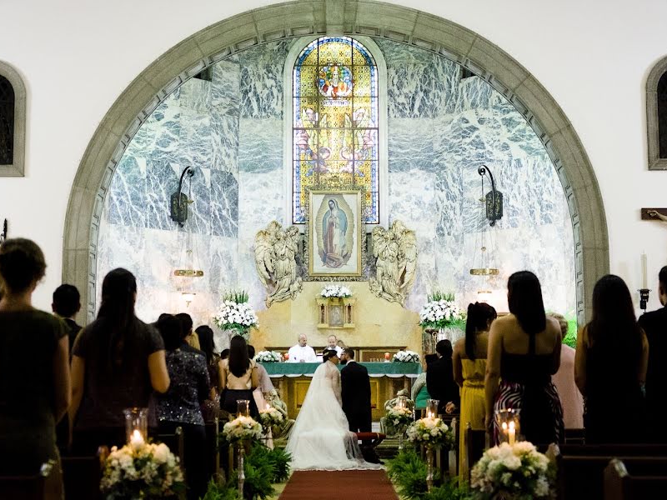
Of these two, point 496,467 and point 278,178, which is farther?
point 278,178

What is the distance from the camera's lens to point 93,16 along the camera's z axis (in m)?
11.4

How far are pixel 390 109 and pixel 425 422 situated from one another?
13.5 meters

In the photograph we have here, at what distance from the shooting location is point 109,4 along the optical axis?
37.5 ft

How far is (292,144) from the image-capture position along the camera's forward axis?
21.0 meters

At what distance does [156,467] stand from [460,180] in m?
16.1

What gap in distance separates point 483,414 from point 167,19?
6.68 meters

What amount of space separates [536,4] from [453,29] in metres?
1.05

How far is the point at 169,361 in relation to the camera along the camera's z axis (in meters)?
5.94

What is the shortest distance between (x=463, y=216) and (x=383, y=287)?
7.27 ft

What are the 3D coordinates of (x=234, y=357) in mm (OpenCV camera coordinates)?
(-943, 1023, 9080)

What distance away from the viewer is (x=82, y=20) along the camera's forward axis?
1143cm

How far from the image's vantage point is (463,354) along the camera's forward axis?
706 cm

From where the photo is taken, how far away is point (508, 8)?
11490mm

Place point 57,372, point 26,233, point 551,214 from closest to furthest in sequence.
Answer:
point 57,372 → point 26,233 → point 551,214

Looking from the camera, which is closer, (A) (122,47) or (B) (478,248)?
(A) (122,47)

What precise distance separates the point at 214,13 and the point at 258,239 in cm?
905

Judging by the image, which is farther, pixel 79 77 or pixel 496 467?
pixel 79 77

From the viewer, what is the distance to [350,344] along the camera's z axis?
766 inches

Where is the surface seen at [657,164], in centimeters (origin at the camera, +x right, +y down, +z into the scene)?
(383, -101, 1128)

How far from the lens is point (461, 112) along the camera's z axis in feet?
64.5

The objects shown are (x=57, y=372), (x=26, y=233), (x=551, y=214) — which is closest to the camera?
(x=57, y=372)

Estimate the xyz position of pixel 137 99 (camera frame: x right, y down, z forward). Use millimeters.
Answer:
(-2342, -1803, 11384)
